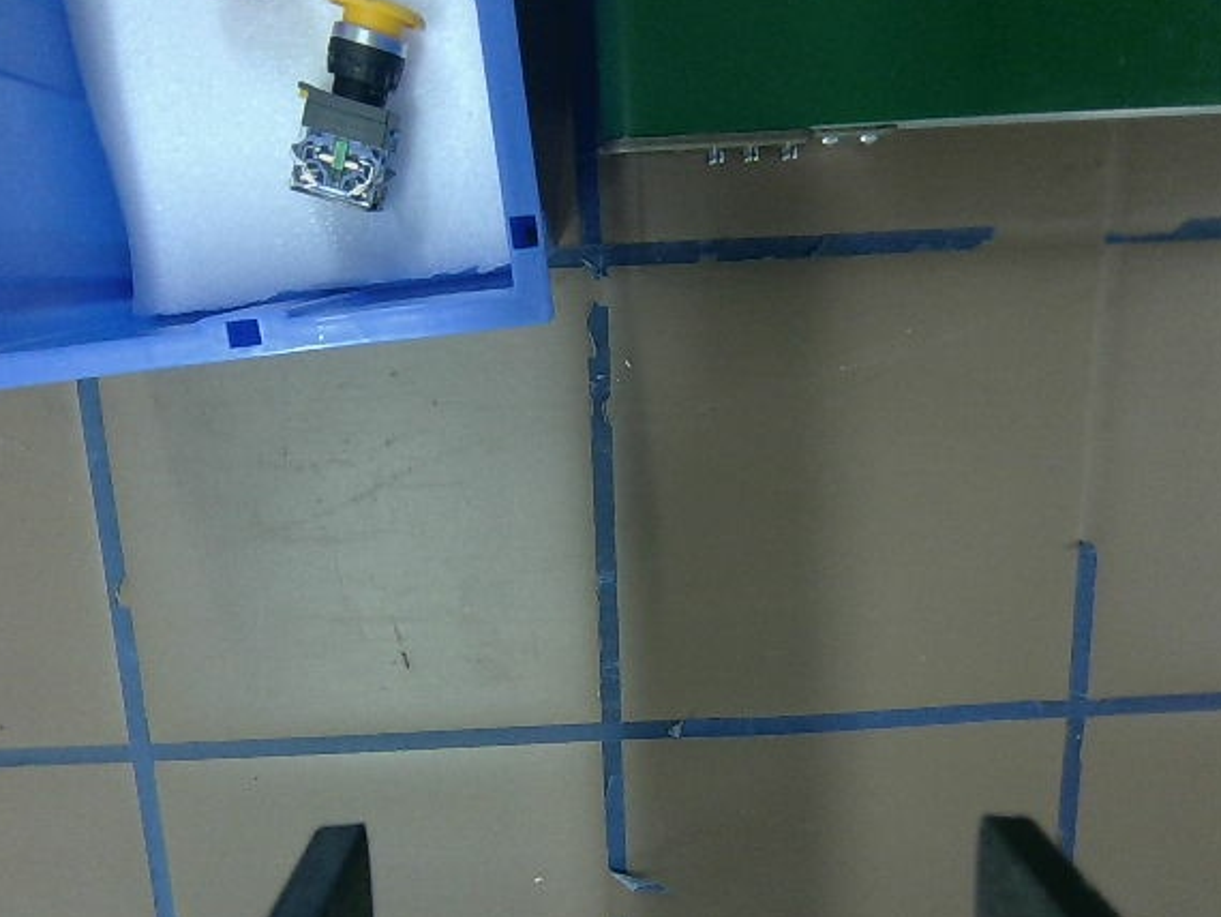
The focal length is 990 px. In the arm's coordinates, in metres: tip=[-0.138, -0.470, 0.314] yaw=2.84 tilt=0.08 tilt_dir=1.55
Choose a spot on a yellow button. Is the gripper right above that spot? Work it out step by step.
Yellow button: pixel (352, 99)
Where the gripper would land: (603, 480)
Offset right in the picture ≈ -0.097 m
Offset up in the picture ≈ 0.166 m
Picture right, in the arm's axes = (cos(yaw), sin(yaw)) = (cos(2.84), sin(2.84)) = (-0.955, 0.297)
Picture up, in the arm's axes = (-sin(yaw), cos(yaw)) = (-0.297, -0.955)
Move = offset right · picture right + offset up · picture up = -0.097 · (-0.955, 0.297) + 0.166 · (-0.297, -0.955) = (0.043, -0.187) m
Goal = tip + move = (-0.138, -0.470) + (0.043, -0.187) = (-0.095, -0.657) m
Length of the move = √(0.043² + (-0.187)²) = 0.192 m
Lined up (within 0.02 m)? 0.192 ≥ 0.02, so no
